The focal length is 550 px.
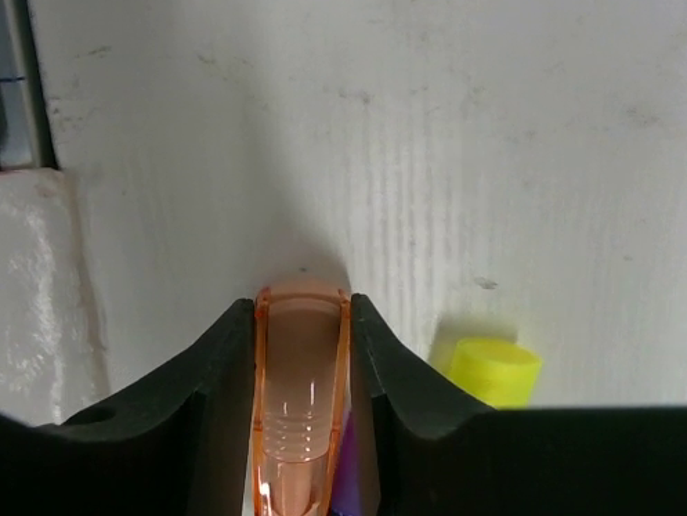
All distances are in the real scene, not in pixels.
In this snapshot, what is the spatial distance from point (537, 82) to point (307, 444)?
0.116 metres

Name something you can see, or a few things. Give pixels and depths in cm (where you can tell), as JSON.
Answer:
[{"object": "yellow cap", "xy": [490, 371], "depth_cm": 15.7}, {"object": "orange see-through marker cap", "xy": [296, 415]}]

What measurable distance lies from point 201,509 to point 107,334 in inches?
3.51

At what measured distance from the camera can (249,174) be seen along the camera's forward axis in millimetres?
142

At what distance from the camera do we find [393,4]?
0.440 feet

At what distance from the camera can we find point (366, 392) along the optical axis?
0.284 feet

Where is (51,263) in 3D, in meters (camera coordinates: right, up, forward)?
(-0.077, -0.001, 0.140)

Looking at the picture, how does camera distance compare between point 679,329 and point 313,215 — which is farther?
point 679,329

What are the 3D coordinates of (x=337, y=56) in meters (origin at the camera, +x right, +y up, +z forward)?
(-0.001, 0.051, 0.136)

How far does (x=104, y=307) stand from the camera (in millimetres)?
147

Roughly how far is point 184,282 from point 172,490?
0.093 metres

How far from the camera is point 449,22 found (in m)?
0.138

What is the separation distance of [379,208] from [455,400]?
79 mm

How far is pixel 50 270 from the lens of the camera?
14.1 cm

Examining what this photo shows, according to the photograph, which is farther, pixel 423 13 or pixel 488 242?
pixel 488 242

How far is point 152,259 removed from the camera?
0.145 m

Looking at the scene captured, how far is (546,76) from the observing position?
146mm

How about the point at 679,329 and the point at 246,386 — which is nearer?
the point at 246,386
